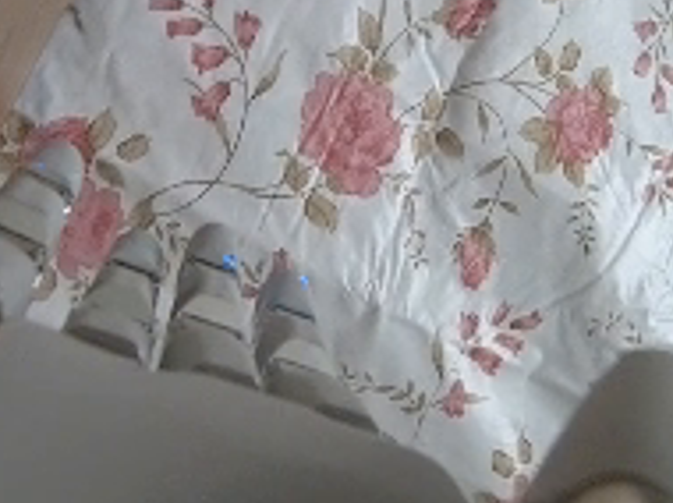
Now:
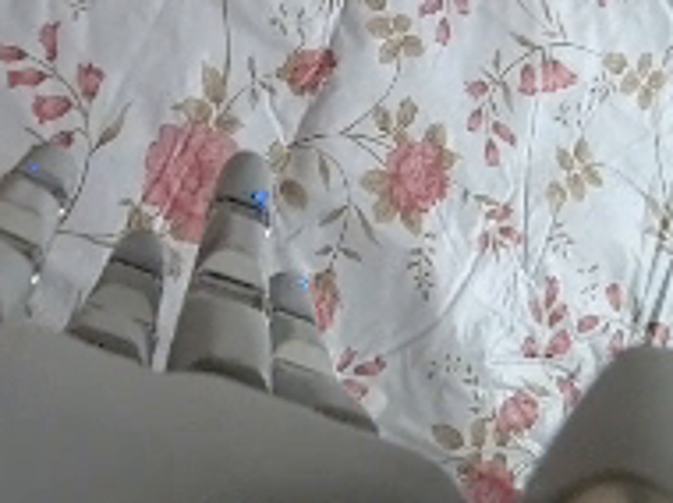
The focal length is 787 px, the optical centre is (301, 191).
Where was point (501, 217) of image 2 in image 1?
[668, 168]
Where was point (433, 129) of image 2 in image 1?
[598, 73]
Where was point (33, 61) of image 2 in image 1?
[190, 10]
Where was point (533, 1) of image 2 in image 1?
out of view
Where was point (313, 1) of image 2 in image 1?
out of view
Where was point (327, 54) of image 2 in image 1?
out of view
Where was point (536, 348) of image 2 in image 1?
out of view
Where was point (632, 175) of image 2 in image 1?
out of view
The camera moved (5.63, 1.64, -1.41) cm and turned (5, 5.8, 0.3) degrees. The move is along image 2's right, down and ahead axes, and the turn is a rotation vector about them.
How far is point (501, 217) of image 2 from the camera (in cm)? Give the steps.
Same point in image 1: (668, 168)
Lens distortion: small
Without the rotation = (668, 168) rotated by (-5, -5.8, -0.3) degrees = (575, 235)
Parallax in x = 575 - 501 = 74 px
Pixels from centre = 575 - 301 = 274 px
Depth = (focal length × move right - pixels from centre × move ahead) / parallax = (787 × 5.63 - 274 × (-1.41)) / 74 = (4430.81 - (-386.34)) / 74 = 4817.15 / 74 = 65.1 cm
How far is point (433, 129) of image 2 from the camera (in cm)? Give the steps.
Same point in image 1: (598, 73)
Lens distortion: small, but non-square pixels can throw off triangulation
Estimated depth ≈ 64.0 cm
